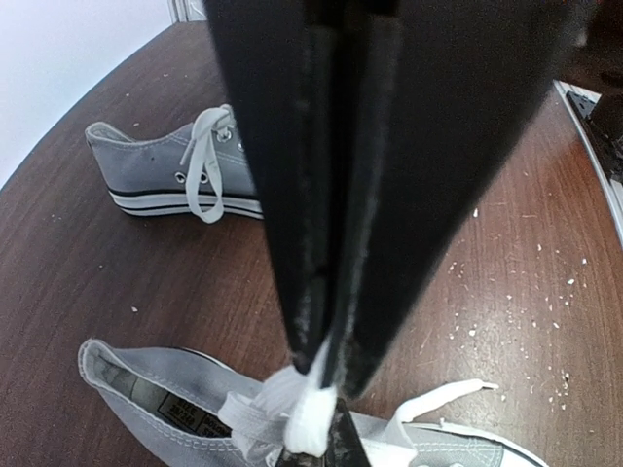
> Find: distance between gripper tips and the shoe at (x=193, y=170). In centimeters, please.
15.8 cm.
